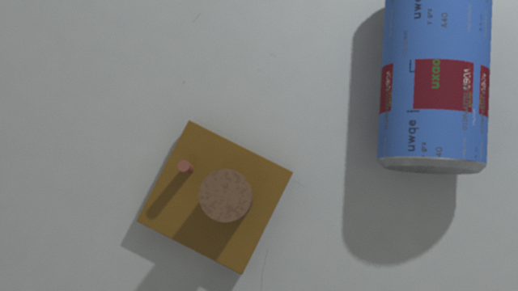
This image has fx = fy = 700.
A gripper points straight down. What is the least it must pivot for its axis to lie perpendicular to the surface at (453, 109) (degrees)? 6
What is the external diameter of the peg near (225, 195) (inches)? 1
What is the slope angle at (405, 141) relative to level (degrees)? 40
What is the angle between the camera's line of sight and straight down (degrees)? 6
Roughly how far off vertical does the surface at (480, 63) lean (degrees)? 51
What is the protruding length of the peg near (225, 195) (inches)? 3
